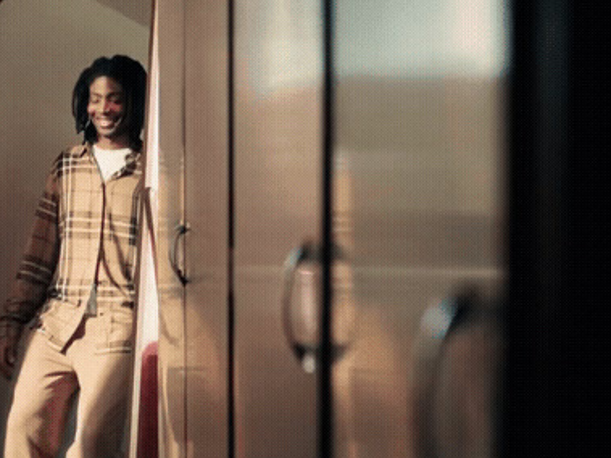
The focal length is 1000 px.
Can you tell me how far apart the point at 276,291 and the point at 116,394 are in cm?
131

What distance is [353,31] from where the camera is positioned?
75 centimetres

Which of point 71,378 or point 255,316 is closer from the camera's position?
point 255,316

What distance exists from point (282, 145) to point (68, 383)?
4.75 feet

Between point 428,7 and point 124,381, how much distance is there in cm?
172

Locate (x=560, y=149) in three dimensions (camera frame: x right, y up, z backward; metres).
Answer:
(0.12, 0.04, -0.47)

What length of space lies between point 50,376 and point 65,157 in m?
0.51

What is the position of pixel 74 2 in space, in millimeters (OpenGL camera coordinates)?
(-567, 557, -2428)

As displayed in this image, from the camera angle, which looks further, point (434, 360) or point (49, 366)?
point (49, 366)

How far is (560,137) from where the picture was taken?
0.47 metres

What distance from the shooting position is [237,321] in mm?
1203

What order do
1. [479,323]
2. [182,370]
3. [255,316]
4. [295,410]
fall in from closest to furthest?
[479,323] < [295,410] < [255,316] < [182,370]

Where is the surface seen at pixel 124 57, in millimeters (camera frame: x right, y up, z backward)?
(-429, 408, -2355)

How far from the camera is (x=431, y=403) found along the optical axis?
0.57m

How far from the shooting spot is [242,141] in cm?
117

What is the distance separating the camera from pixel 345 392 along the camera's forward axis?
769 millimetres

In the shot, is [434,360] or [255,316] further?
[255,316]

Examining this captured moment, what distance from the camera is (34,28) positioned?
2.45 metres

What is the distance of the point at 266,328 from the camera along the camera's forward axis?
104cm

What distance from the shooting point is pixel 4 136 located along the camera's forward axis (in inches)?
96.7

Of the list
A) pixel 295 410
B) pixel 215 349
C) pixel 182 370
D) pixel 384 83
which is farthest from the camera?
pixel 182 370

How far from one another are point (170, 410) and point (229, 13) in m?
1.03

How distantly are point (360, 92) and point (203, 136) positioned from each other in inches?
31.8
